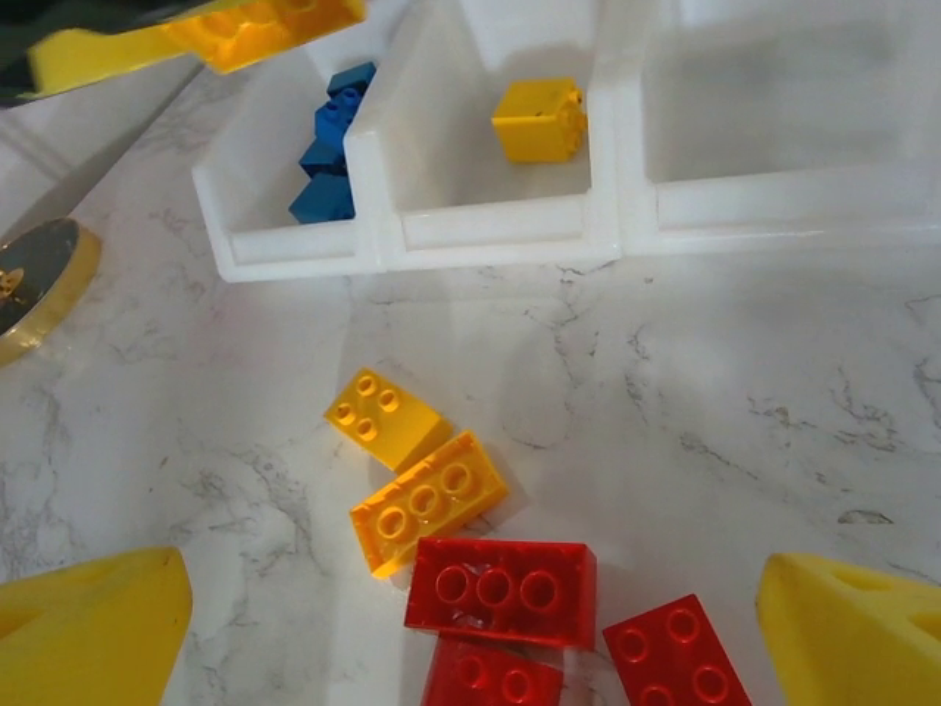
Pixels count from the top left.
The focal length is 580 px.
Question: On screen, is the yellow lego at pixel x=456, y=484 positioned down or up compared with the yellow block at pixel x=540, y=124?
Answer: down

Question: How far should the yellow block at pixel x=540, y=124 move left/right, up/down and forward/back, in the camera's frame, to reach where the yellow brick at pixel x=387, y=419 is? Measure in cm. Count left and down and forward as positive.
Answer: (7.4, 15.2, -4.9)

